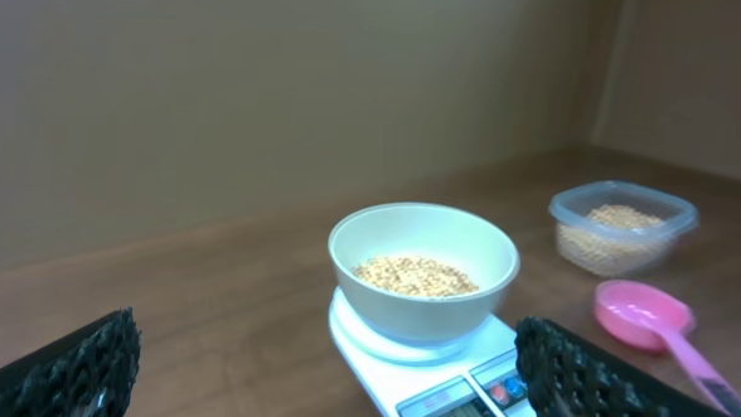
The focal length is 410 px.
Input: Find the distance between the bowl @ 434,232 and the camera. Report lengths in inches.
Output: 17.5 in.
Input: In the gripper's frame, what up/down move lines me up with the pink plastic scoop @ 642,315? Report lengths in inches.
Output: Down: 8.4 in.
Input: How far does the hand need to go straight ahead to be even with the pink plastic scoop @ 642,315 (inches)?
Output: 9.2 in.
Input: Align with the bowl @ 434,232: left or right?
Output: Right.
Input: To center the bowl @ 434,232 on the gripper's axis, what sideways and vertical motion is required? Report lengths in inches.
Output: Right: 4.1 in, down: 6.5 in.
